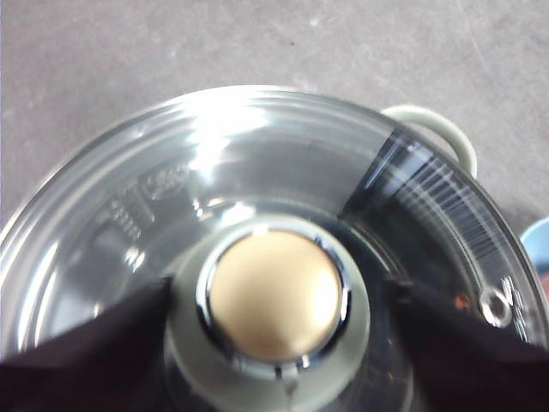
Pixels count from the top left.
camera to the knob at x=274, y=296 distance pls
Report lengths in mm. 118mm
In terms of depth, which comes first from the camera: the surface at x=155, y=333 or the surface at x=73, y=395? the surface at x=73, y=395
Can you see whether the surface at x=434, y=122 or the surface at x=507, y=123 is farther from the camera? the surface at x=507, y=123
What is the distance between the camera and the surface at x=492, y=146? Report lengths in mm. 371mm
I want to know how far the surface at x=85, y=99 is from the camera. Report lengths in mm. 368mm
